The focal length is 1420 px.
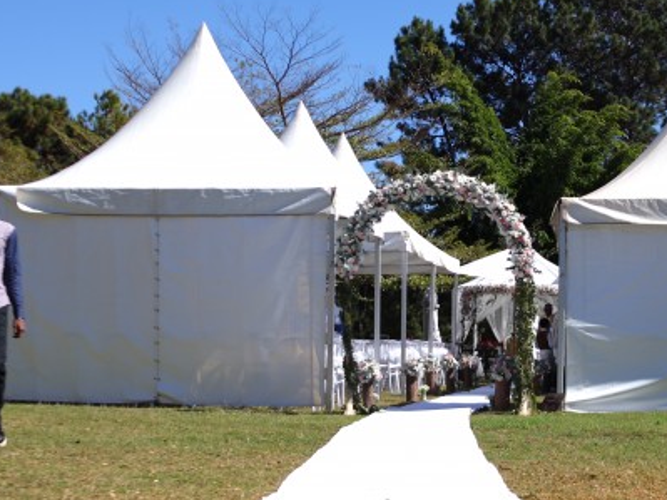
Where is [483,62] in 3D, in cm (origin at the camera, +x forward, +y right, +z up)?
(5198, 554, 689)

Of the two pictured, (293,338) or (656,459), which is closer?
(656,459)

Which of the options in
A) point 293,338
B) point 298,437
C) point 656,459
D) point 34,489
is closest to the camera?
point 34,489

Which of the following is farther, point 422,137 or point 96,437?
point 422,137

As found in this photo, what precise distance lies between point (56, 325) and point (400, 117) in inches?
1218

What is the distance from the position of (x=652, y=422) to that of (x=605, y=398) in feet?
7.06

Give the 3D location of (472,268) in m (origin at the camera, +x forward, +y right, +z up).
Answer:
(26.90, 2.64, -0.35)

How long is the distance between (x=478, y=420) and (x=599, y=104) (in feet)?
116

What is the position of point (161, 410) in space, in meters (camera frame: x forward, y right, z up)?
(17.68, -2.08, -1.95)

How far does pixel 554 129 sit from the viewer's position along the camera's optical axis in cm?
3972

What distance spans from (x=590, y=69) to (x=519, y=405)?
34309mm

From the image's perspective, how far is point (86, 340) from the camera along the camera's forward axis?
62.0ft

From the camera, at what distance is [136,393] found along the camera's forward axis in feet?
61.6

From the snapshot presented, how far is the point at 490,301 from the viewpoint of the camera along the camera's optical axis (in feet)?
116

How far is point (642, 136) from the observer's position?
48877mm

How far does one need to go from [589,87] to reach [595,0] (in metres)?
3.58

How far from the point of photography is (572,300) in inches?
723

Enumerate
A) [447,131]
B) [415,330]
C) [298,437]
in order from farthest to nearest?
[447,131], [415,330], [298,437]

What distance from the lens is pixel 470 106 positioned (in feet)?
139

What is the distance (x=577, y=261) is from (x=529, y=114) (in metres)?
27.4

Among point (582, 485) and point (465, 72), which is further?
point (465, 72)

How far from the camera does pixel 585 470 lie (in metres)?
10.7

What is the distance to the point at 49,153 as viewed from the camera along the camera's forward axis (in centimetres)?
4978
